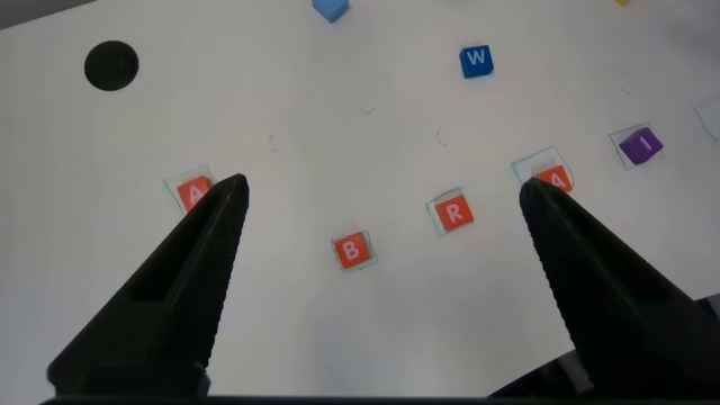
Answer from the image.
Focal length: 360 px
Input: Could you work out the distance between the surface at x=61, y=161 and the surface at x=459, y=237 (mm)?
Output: 435 mm
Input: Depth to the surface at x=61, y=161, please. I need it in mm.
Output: 385 mm
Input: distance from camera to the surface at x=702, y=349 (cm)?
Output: 6.9 cm
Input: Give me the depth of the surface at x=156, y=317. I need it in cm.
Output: 7.5 cm
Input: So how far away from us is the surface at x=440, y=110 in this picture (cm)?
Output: 40.8 cm
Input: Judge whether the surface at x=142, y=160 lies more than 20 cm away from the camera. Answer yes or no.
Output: yes
